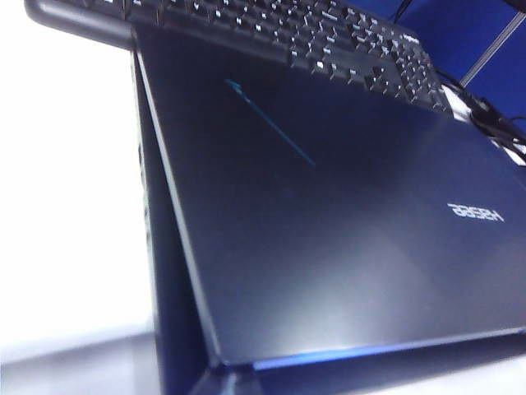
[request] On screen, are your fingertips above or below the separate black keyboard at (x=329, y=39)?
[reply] below
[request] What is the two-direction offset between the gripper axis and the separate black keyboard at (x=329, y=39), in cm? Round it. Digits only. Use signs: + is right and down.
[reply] 7, -4
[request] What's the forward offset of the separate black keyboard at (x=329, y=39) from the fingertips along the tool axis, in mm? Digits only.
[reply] 356
